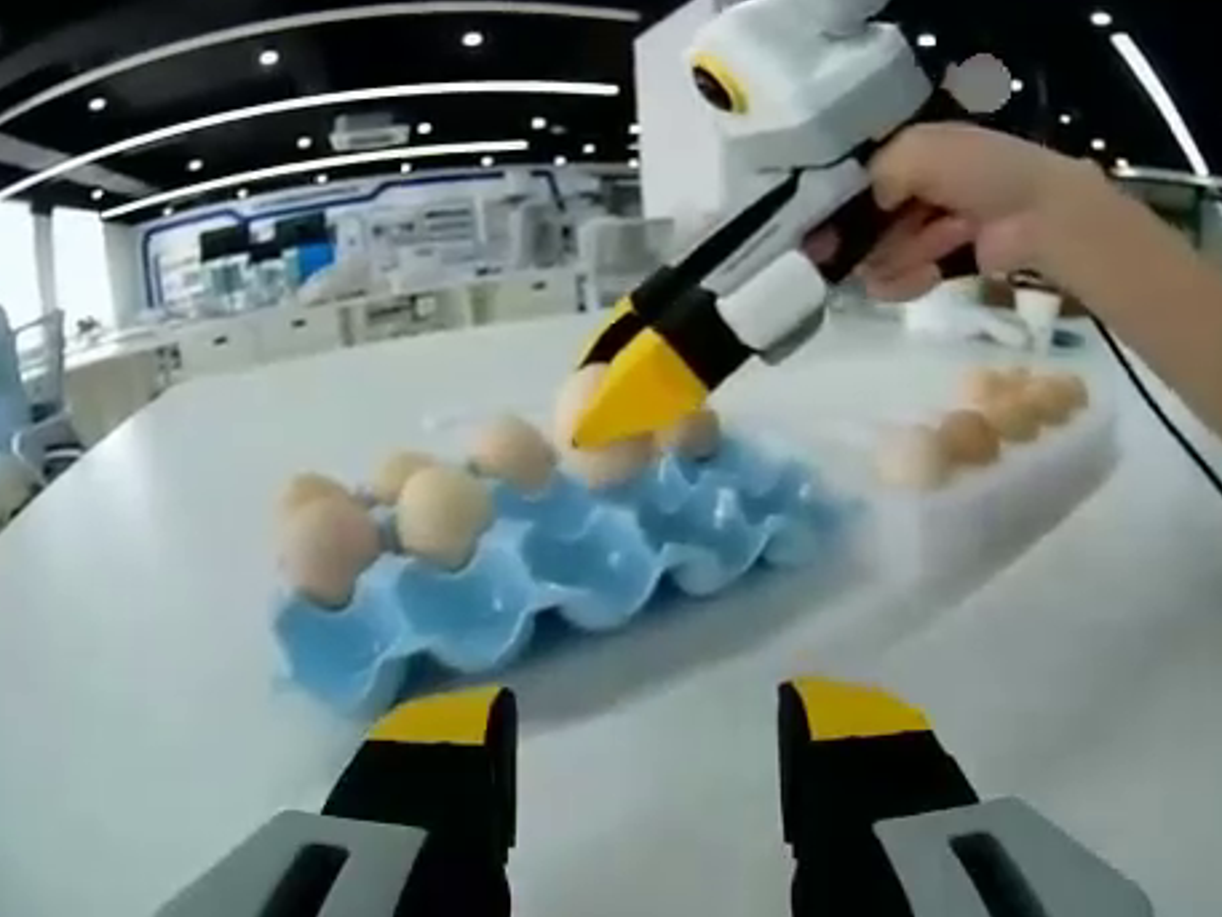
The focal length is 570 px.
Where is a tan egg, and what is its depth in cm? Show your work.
Location: (512, 450)
Opposite edges: (480, 436), (552, 472)
Size in pixels = sqrt((552 - 480)^2 + (472 - 436)^2) = 80 px
True size ≈ 4.0 cm
Depth = focal length * true size / size in pixels = 570 * 4.0 / 80 = 28.5 cm
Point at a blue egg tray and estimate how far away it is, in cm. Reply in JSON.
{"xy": [570, 554], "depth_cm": 21.0}
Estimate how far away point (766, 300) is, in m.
0.165
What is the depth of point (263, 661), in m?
0.181
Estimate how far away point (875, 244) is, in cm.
17.6
